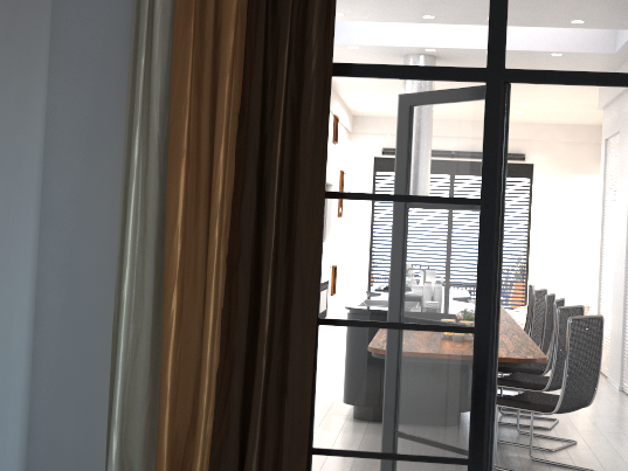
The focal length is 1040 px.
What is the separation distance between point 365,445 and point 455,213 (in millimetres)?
1003

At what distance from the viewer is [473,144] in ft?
13.6

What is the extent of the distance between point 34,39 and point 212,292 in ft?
3.88

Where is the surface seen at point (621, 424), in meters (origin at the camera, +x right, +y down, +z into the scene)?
(2.52, 1.55, 8.44)

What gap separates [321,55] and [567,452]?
14.4 feet

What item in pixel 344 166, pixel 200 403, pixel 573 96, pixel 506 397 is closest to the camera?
pixel 200 403

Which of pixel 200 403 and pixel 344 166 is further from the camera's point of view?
pixel 344 166

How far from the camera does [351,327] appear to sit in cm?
419

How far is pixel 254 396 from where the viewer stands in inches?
151

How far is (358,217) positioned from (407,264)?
273 mm

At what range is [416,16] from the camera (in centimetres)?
416

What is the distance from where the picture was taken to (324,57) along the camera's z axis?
12.6 ft

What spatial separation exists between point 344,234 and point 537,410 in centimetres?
277

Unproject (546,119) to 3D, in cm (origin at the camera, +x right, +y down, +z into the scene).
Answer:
(360, -179, 1587)

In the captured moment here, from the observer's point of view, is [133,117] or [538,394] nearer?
[133,117]

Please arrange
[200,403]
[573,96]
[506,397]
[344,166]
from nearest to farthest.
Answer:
[200,403], [344,166], [506,397], [573,96]

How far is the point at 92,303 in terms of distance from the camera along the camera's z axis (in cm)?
409

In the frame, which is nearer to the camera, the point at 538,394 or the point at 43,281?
the point at 43,281

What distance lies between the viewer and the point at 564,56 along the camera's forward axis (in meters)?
4.09

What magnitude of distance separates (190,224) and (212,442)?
825mm

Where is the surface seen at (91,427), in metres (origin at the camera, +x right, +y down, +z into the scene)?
(-0.87, 0.75, 4.09)

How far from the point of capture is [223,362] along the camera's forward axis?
394 centimetres

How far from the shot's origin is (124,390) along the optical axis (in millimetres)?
3987
